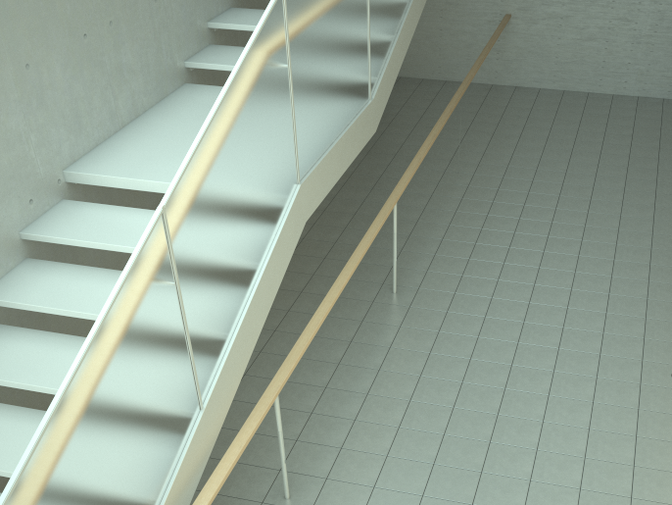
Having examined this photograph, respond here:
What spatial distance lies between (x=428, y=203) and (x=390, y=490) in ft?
14.4

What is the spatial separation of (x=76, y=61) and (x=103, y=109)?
0.37 m

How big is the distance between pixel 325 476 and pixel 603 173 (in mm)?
5717

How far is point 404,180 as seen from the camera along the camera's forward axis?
7.29 metres

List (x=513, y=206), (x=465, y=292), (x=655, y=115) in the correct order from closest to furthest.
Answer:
(x=465, y=292) < (x=513, y=206) < (x=655, y=115)

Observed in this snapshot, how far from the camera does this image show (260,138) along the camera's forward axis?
15.1 ft

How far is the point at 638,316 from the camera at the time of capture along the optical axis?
6.93 m

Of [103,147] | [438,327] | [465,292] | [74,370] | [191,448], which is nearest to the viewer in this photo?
[74,370]

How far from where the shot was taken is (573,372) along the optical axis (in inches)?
246

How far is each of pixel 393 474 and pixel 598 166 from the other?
5667mm

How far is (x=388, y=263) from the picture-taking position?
7.89 m

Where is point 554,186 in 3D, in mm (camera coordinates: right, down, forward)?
(2332, -672, 9298)

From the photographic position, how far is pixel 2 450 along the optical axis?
418 centimetres

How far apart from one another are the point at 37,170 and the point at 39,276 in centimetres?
68

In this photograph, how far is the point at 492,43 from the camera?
424 inches

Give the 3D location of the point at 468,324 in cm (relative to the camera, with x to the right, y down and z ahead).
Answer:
(108, 57, 691)

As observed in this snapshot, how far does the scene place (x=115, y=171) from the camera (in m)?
5.64

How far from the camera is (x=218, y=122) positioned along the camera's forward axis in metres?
4.14

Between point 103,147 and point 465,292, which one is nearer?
point 103,147

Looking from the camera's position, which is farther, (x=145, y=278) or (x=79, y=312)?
(x=79, y=312)

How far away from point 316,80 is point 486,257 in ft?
10.3

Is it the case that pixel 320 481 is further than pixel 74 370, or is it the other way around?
pixel 320 481

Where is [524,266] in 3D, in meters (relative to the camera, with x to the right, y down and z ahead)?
(1.71, 0.12, 7.76)
